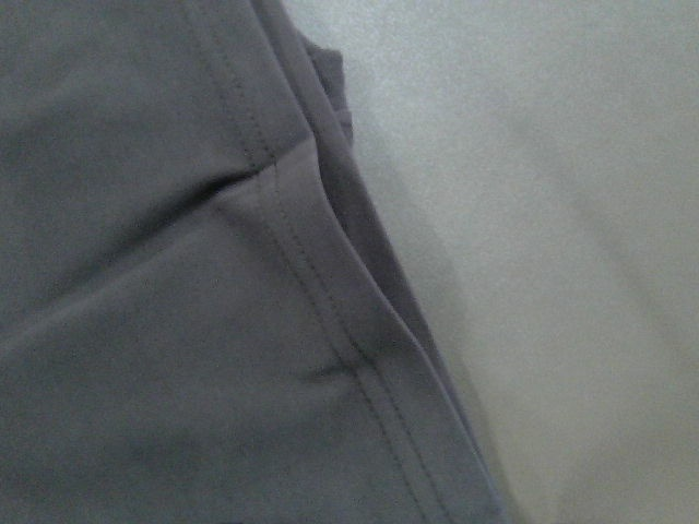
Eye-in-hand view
Relative to the camera, the surface at (419,485) sits at a depth of 14.2 cm.
The surface at (119,81) sits 15.6 cm from the camera.
Measured from the camera, the surface at (339,395) is 14.6 cm away.
The surface at (489,314) has a depth from the camera of 14.7 cm.
The surface at (321,292) has a depth from the camera of 14.9 cm.
From where the picture was taken, the surface at (125,79) is about 15.6 cm away.
The distance between the lens and the surface at (71,308) is 15.2 cm.
